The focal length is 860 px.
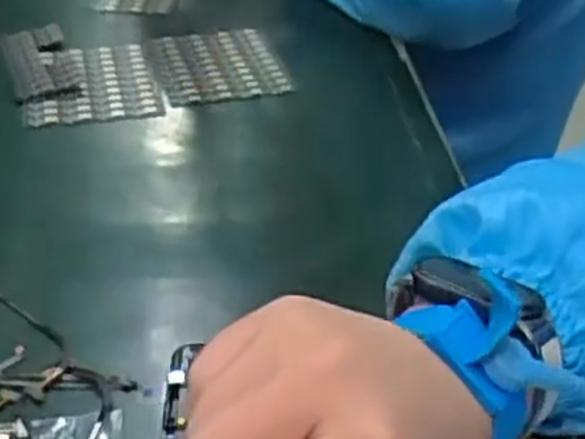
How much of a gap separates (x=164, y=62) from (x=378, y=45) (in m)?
0.150

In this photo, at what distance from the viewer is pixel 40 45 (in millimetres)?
599

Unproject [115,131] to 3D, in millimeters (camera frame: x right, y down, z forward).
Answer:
(-106, -51, 515)

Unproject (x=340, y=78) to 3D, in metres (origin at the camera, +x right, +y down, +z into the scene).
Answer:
(0.030, -0.090, 0.570)

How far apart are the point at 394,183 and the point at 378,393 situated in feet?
0.926

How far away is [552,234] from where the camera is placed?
0.930ft

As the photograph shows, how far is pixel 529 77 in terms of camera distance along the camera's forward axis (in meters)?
0.736

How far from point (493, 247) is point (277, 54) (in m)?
0.342

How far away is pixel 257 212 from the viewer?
447 mm

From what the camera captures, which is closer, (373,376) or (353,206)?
(373,376)

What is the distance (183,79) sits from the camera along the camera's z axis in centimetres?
56.5

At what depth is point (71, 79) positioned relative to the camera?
0.556 meters

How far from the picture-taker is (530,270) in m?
0.286

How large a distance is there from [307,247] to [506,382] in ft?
0.638

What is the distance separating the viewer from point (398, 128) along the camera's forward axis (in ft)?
1.717

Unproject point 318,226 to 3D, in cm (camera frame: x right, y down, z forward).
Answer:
(1.3, 0.4, 44.4)

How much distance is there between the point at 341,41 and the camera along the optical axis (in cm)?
63.4

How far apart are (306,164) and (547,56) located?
329 mm
